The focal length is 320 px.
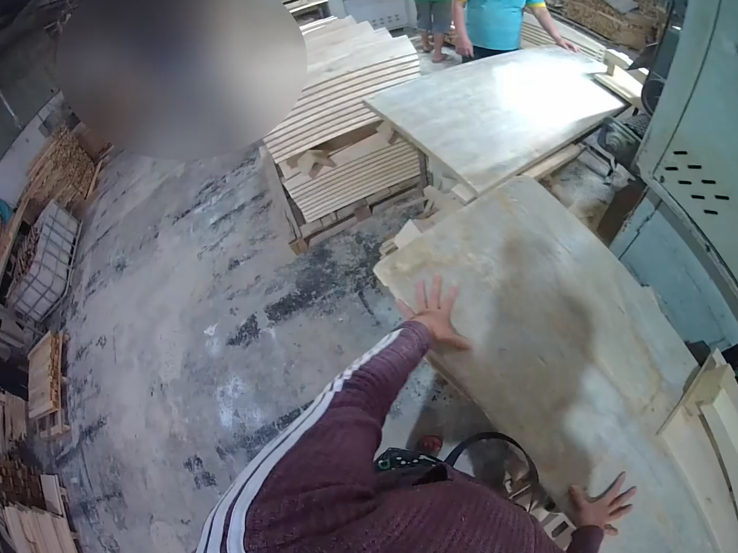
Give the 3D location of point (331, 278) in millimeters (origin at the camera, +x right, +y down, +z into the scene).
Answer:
(-195, 9, 1666)

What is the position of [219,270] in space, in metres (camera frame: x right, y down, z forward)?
(-0.929, -0.037, 1.837)

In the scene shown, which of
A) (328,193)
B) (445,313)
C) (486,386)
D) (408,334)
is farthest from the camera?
(328,193)

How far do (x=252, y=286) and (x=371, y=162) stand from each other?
3.104 ft

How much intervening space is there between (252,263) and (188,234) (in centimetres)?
76.4

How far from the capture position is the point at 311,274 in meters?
1.706

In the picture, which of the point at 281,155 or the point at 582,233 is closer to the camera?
the point at 582,233

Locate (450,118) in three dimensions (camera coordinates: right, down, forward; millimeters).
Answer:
(239, -483, 870)

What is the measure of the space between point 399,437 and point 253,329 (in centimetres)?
93.2

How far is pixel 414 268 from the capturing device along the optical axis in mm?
677

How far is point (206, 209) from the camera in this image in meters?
2.202

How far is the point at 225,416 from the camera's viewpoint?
1422 mm

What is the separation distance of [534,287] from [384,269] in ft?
1.069

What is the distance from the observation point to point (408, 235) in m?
0.980

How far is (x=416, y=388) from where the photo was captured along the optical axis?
4.264 feet

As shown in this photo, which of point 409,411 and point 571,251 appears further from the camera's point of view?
point 409,411

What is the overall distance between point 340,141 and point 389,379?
1278mm

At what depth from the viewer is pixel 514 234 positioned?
66.7cm

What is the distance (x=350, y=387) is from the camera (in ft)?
1.101

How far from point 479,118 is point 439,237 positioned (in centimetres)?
45.5

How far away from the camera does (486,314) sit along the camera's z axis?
1.979 feet

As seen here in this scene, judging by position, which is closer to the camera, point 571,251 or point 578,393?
point 578,393

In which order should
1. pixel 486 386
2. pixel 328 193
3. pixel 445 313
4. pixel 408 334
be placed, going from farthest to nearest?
1. pixel 328 193
2. pixel 445 313
3. pixel 486 386
4. pixel 408 334
